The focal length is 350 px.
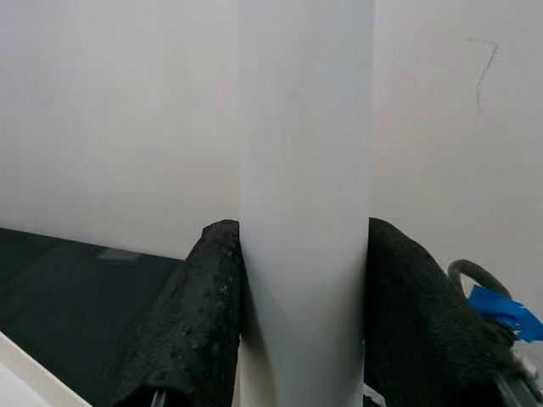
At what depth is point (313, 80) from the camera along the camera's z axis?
0.225 ft

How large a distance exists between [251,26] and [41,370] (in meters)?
0.359

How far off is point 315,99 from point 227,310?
44 mm

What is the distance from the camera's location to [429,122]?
1.413 ft

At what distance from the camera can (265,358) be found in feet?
0.264

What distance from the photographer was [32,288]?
0.437m

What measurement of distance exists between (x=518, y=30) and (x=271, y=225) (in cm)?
44.8

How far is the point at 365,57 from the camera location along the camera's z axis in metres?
0.074

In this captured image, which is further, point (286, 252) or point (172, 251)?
point (172, 251)

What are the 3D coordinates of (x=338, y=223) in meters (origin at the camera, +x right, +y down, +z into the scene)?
(0.014, 0.004, 0.073)

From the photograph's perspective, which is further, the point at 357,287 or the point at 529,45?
the point at 529,45

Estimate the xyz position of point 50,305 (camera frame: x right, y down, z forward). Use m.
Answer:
(-0.267, 0.122, 0.411)

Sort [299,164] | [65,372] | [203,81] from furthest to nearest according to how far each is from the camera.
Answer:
[203,81], [65,372], [299,164]

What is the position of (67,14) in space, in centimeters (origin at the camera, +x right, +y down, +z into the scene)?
(-25.1, -23.0, 41.8)

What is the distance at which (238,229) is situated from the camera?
0.085 metres

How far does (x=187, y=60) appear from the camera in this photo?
1.405ft

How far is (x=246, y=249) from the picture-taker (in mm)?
79

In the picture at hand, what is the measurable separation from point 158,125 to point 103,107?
2.96 inches

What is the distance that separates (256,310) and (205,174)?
16.08 inches

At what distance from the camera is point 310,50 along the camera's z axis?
6.8 centimetres

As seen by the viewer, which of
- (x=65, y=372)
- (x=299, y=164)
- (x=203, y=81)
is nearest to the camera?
(x=299, y=164)

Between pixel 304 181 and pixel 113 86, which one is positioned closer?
pixel 304 181

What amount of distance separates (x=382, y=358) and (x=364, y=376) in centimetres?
2.2
